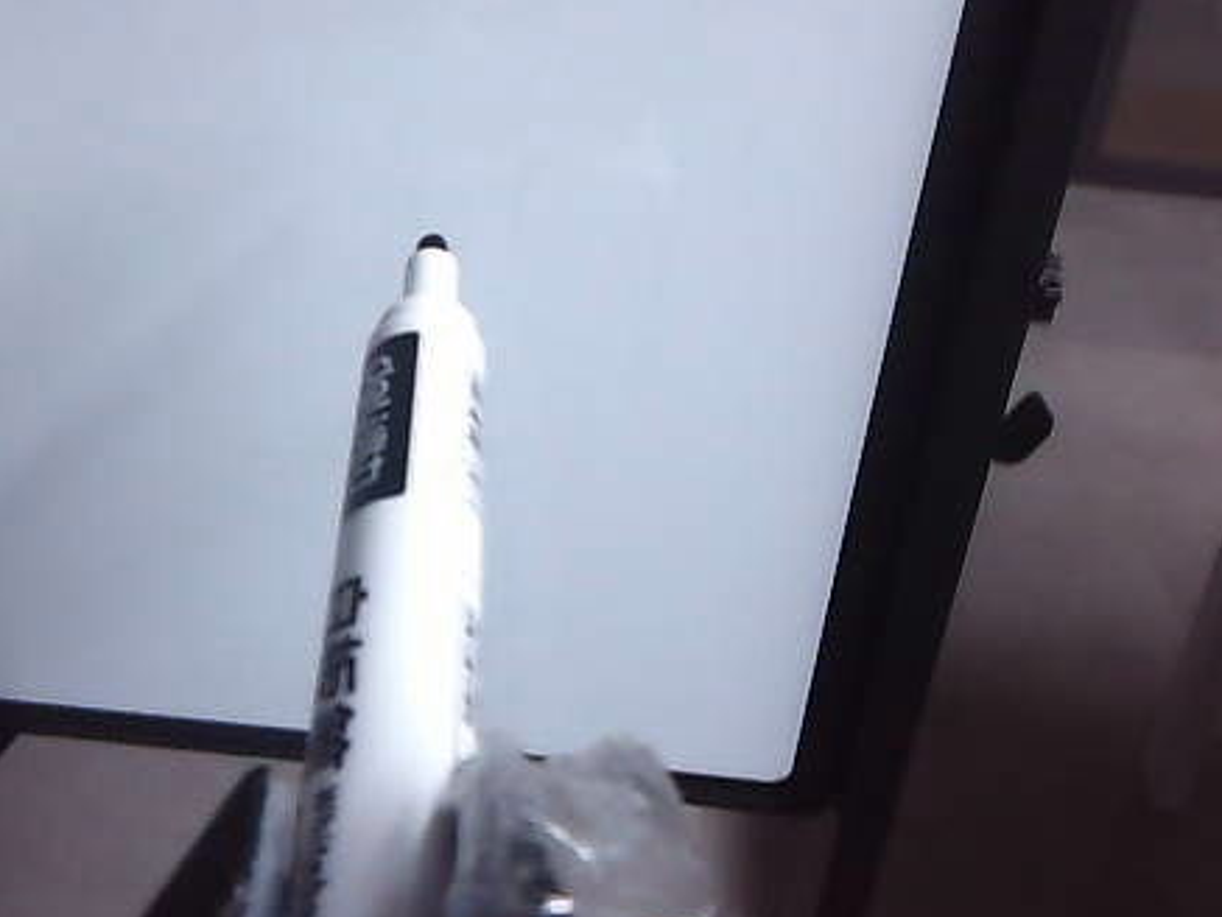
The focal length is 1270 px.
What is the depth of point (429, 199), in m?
0.416
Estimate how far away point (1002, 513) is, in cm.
179.2
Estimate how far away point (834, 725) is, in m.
0.483
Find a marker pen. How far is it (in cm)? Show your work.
Position in the image: (392, 680)
Edges: (331, 598), (475, 620)
Span in pixels = √((475 − 331)² + (620 − 598)²) = 146 px
Physical span ≈ 1.3 cm
Depth = focal length × physical span / span in pixels = 1270 × 1.3 / 146 = 11.3 cm
